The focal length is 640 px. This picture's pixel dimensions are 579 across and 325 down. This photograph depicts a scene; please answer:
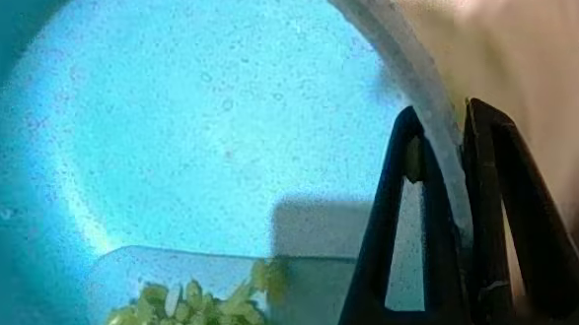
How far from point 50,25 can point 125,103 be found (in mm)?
23

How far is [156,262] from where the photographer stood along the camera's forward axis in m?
0.169

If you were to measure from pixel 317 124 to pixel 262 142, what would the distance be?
0.014m

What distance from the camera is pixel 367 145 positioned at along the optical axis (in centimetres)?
14.5

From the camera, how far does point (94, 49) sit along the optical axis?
0.492 ft

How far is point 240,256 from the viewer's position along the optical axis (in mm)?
164

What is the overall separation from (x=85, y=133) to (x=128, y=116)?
1.2 centimetres

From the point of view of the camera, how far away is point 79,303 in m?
0.169

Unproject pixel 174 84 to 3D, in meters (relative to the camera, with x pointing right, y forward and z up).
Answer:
(-0.025, 0.150, 0.018)

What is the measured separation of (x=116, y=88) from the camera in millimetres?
154

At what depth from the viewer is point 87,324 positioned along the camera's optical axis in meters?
0.167

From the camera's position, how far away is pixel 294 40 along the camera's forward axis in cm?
13.7

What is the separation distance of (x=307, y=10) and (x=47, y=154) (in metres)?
0.074

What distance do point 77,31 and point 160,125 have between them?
27 millimetres

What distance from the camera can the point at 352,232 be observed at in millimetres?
155

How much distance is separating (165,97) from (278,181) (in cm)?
3.2

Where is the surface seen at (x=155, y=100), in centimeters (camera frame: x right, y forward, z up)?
(-3.0, 15.3, 1.4)

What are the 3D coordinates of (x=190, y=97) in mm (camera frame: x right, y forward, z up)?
(-22, 150, 15)
